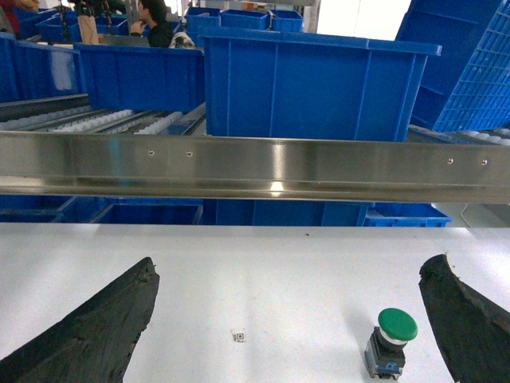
Q: The gripper tips — how far from the green button at (392,339) in millimetres?
A: ~270 millimeters.
